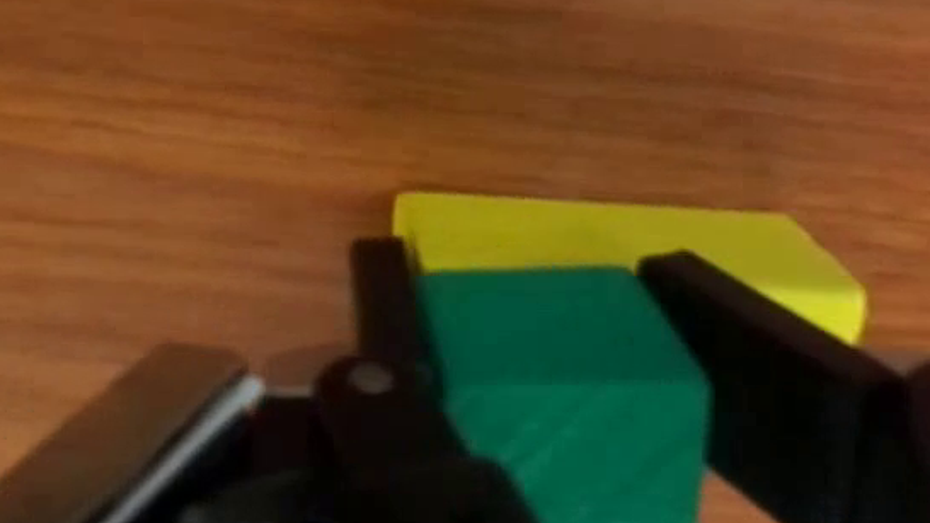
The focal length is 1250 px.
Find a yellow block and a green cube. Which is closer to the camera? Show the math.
Yellow block: pixel (474, 234), depth: about 18.0 cm
Green cube: pixel (579, 396), depth: about 13.9 cm
Compare the depths: 13.9 < 18.0
Answer: green cube
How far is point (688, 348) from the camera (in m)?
0.145
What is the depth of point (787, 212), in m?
0.193
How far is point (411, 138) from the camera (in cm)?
18.8
